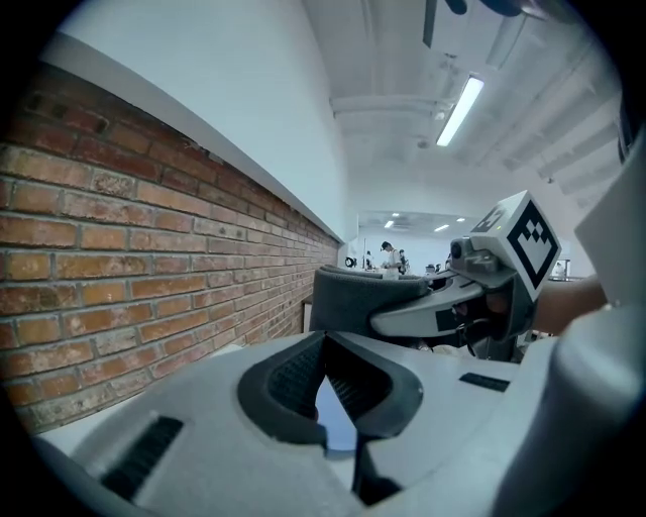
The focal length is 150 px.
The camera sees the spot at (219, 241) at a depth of 476 millimeters.
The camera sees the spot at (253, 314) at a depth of 670 millimeters.
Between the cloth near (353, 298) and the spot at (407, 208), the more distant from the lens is the spot at (407, 208).
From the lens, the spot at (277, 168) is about 542 millimeters away.
